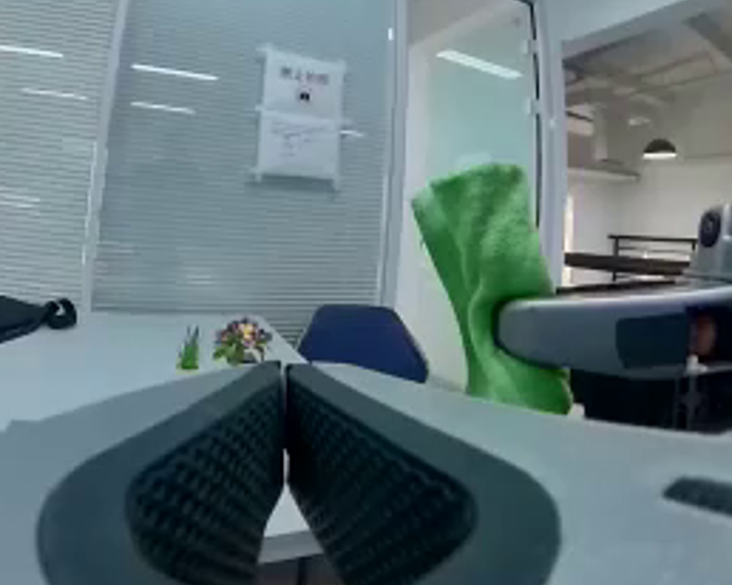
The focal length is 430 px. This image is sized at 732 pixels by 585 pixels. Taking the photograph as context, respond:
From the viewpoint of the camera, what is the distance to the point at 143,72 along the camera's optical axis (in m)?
1.119

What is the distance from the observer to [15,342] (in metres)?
0.850

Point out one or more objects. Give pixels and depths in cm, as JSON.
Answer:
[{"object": "cloth", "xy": [495, 276], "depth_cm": 18.9}]

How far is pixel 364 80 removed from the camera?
1.530 m

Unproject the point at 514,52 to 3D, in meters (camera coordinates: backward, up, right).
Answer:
(-2.026, 1.207, 0.846)

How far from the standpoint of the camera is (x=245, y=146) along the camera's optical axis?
1352 mm

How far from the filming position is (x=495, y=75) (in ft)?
6.493

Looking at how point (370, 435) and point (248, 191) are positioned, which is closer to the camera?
point (370, 435)

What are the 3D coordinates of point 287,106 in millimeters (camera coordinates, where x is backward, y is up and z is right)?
(-1390, 650, -264)

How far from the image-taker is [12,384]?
2.187ft

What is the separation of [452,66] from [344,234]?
3.243 feet

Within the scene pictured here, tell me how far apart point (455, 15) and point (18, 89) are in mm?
1923

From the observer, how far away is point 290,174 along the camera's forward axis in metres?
1.452

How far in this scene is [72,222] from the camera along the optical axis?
1124 mm

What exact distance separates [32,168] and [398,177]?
133.3 centimetres

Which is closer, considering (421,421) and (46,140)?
(421,421)

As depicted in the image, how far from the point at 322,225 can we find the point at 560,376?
1417 millimetres
